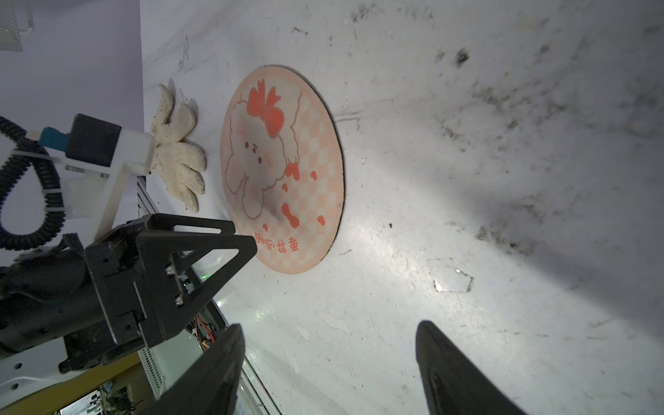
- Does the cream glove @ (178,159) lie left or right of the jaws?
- I'd say left.
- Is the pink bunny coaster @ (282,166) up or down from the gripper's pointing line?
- Go up.
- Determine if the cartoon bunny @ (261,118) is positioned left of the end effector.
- Yes.
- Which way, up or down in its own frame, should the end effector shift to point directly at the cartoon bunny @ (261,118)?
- It's up.
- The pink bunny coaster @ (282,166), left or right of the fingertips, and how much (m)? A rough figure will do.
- Just about 0.04 m left.
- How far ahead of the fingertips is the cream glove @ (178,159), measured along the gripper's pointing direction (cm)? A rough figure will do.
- Something like 27 cm.
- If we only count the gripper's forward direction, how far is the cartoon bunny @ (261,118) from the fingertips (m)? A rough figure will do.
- It's 0.17 m.
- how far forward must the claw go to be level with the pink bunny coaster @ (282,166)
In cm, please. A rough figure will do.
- I'd say 14 cm.
